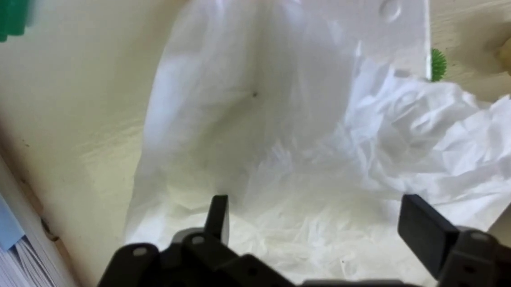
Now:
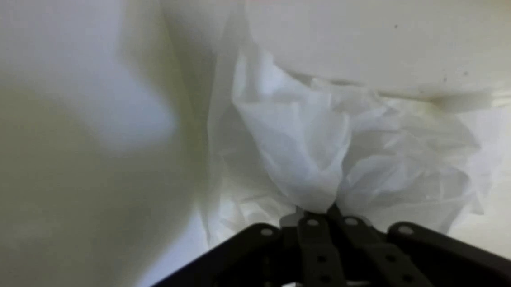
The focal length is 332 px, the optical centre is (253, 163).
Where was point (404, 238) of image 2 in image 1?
on the gripper
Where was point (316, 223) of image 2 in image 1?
on the gripper
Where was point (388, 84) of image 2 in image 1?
out of view
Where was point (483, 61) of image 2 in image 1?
out of view
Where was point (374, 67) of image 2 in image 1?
out of view
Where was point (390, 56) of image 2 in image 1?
out of view
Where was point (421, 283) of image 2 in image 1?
on the gripper
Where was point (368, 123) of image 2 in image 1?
out of view
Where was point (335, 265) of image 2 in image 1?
on the gripper
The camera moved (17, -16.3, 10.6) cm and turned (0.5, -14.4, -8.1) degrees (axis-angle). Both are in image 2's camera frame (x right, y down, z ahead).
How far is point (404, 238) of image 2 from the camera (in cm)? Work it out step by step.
In image 1: it moves with the camera, so can't triangulate
Depth ≈ 11.6 cm
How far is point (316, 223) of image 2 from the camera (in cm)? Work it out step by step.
In image 1: it moves with the camera, so can't triangulate
Depth ≈ 12.8 cm
